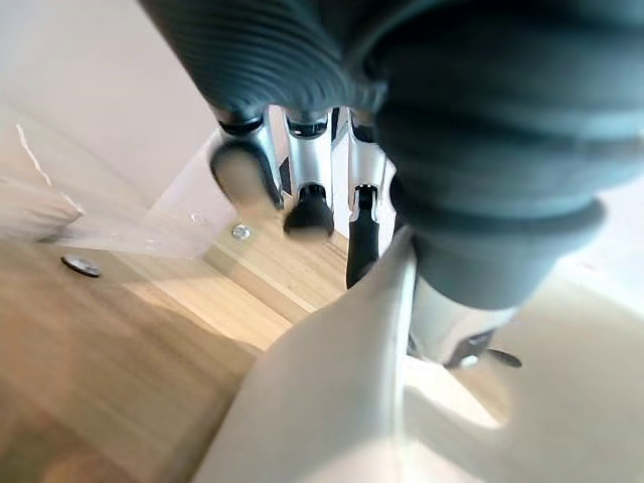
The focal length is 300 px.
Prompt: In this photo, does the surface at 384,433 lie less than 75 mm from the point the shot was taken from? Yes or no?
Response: yes

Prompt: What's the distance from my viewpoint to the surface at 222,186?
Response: approximately 114 mm

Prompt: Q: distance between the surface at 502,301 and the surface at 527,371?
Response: approximately 190 mm

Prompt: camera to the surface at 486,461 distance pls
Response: approximately 136 mm

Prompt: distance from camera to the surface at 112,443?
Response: approximately 28 mm

